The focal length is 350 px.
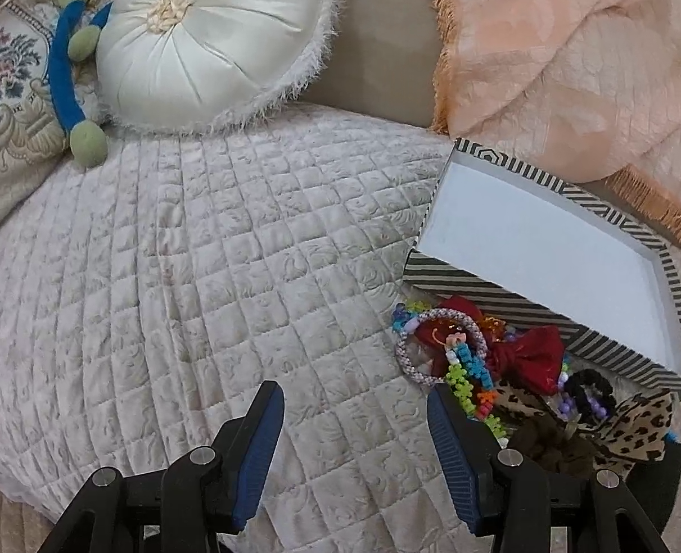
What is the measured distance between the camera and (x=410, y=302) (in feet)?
0.86

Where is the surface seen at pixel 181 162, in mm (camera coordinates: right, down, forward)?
(-192, -141, 375)

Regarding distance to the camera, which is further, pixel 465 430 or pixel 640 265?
pixel 640 265

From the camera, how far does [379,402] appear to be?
0.21 metres

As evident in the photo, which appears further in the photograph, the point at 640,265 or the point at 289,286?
the point at 640,265

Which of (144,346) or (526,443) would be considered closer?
(526,443)

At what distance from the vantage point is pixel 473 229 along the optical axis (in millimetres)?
320

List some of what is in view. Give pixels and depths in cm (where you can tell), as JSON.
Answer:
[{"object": "round white cushion", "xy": [212, 26]}, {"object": "leopard bow", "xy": [636, 427], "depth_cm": 13.9}, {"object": "rainbow bead strand", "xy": [467, 368]}, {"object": "red bow", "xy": [527, 361], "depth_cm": 21.2}, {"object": "shallow striped box", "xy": [675, 290]}]

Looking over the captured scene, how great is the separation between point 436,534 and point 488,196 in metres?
0.34

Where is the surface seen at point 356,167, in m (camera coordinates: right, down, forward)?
(0.018, -0.124, 0.382)

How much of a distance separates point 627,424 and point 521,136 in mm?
403

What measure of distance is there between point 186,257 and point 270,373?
5.23 inches

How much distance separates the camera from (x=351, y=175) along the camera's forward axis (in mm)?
373

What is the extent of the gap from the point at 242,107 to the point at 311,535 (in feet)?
1.45

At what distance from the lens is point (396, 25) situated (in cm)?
40.8

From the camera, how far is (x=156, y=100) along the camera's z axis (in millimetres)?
367

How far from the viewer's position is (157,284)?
0.26 metres

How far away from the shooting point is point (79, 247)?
284 mm
